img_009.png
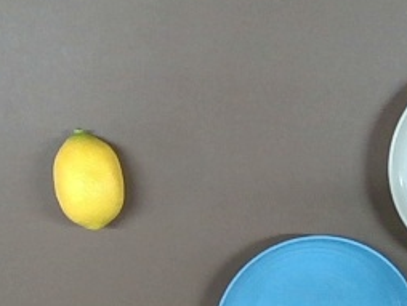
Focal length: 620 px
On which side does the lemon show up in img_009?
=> left
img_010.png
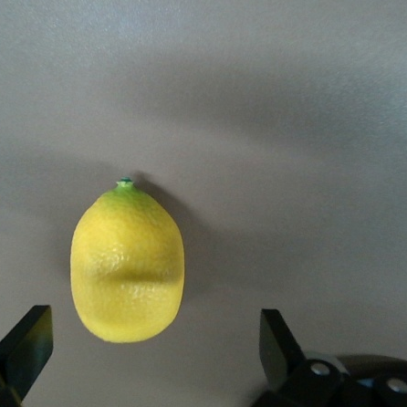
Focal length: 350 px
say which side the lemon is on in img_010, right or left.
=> left
